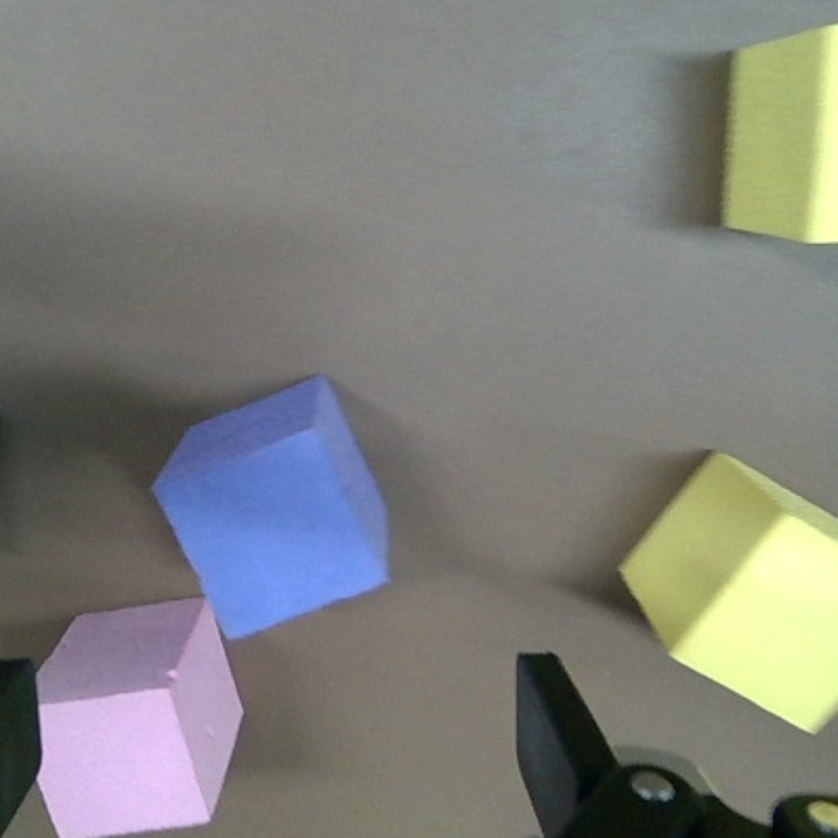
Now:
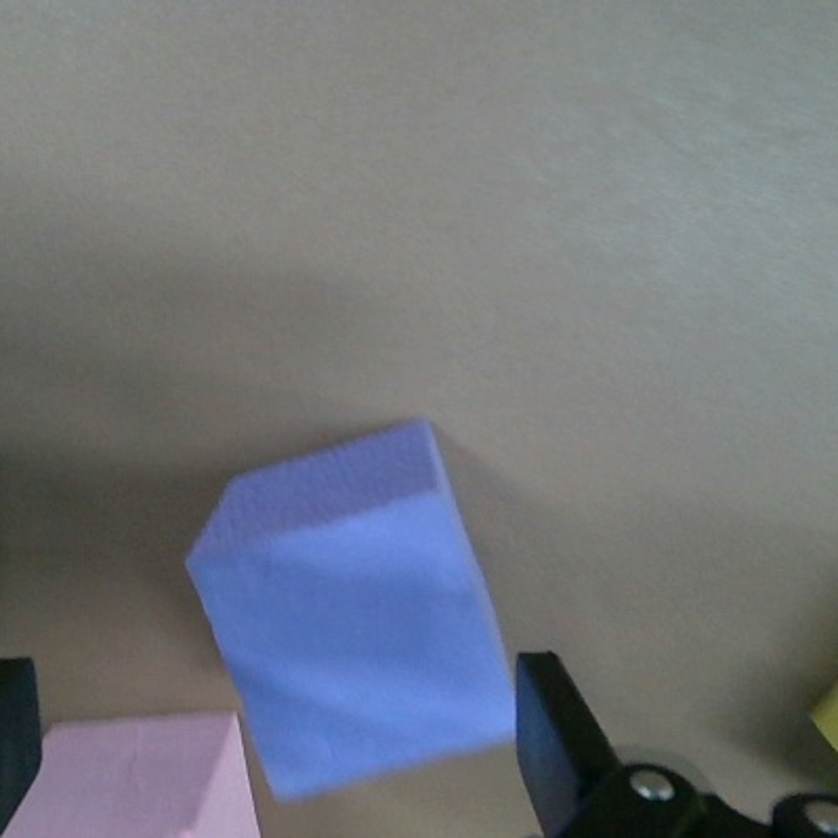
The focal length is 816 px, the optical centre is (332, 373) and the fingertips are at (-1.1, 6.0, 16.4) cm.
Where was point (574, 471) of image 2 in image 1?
[435, 404]
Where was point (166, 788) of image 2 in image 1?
[158, 645]
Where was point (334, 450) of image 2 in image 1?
[258, 403]
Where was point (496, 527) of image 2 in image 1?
[384, 449]
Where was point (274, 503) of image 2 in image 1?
[210, 443]
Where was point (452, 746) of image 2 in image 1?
[340, 596]
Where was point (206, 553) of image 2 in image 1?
[166, 482]
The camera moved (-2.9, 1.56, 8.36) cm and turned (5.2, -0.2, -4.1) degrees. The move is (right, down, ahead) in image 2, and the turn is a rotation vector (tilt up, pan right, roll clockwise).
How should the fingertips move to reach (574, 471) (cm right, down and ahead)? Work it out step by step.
Match in image 1: (435, 404)
Lens distortion: small
Without the rotation = (435, 404) rotated by (-5.2, 0.2, 4.1) degrees = (434, 486)
Parallax in x = 434 − 574 = -140 px
Pixels from centre = 434 − 332 = 102 px
Depth = (focal length × move right − pixels from centre × move ahead) ÷ parallax = (816 × (-2.9) − 102 × 8.36) ÷ (-140) = (-2366.4 − 852.72) ÷ (-140) = -3219.12 ÷ (-140) = 23.0 cm
Right of the camera = (x − centre x) × depth ÷ focal length = (574 − 332) × 23.0 ÷ 816 = 6.8 cm
Down from the camera = (y − centre y) × depth ÷ focal length = (471 − 373) × 23.0 ÷ 816 = 2.8 cm
From the fingertips = (right, down, depth) − fingertips = (6.8, 2.8, 23.0) − (-1.1, 6.0, 16.4) = (7.9, -3.2, 6.6) cm
Would the fingertips close on that exact spot? no
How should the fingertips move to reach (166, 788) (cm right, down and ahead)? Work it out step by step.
Match in image 1: (158, 645)
Lens distortion: small
Without the rotation = (158, 645) rotated by (-5.2, 0.2, 4.1) degrees = (133, 716)
Parallax in y = 716 − 788 = -72 px
Pixels from centre = 716 − 373 = 343 px
Depth = (focal length × move down − pixels from centre × move ahead) ÷ parallax = (816 × 1.56 − 343 × 8.36) ÷ (-72) = (1272.96 − 2867.48) ÷ (-72) = -1594.52 ÷ (-72) = 22.1 cm
Right of the camera = (x − centre x) × depth ÷ focal length = (166 − 332) × 22.1 ÷ 816 = -4.5 cm
Down from the camera = (y − centre y) × depth ÷ focal length = (788 − 373) × 22.1 ÷ 816 = 11.2 cm
From the fingertips = (right, down, depth) − fingertips = (-4.5, 11.2, 22.1) − (-1.1, 6.0, 16.4) = (-3.4, 5.2, 5.7) cm
Would the fingertips close on that exact spot? no
